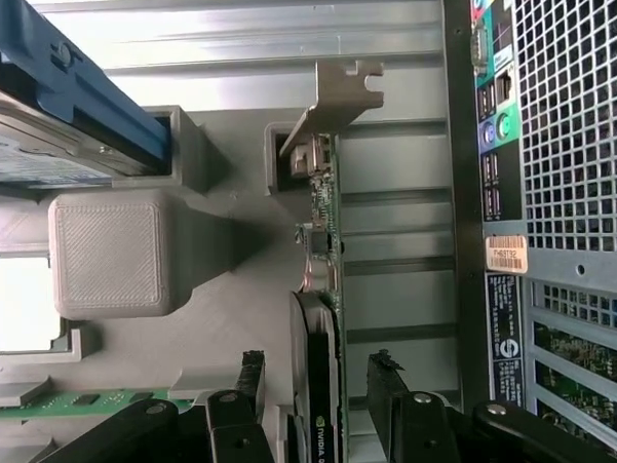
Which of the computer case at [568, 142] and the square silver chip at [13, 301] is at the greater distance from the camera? The square silver chip.
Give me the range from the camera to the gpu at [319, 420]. 15.3 cm.
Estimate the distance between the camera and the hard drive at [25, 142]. 12.4 cm.
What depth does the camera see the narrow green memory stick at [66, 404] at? 20.5 cm.
